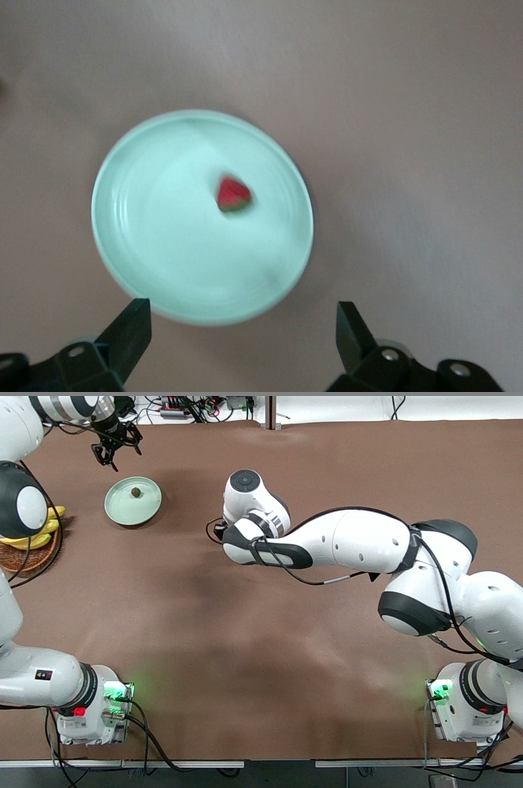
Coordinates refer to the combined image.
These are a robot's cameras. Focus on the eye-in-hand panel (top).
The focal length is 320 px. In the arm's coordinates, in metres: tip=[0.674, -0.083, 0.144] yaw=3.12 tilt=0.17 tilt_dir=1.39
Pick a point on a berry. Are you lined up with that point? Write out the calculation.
Berry: pixel (234, 194)
Going straight down, the gripper lands at: (256, 228)
Error right in the image ≈ -0.019 m
Error up in the image ≈ 0.037 m
Image right, in the arm's axes = (cos(yaw), sin(yaw)) = (cos(3.12), sin(3.12)) = (-1.000, 0.022)
Image up, in the arm's axes = (-sin(yaw), cos(yaw)) = (-0.022, -1.000)
Move = error right * image right + error up * image up = -0.019 * (-1.000, 0.022) + 0.037 * (-0.022, -1.000) = (0.018, -0.037) m
Goal = tip + move = (0.674, -0.083) + (0.018, -0.037) = (0.692, -0.120) m
Distance to move = sqrt(0.018^2 + (-0.037)^2) = 0.041 m
Lined up (within 0.02 m)? 0.041 >= 0.02, so no
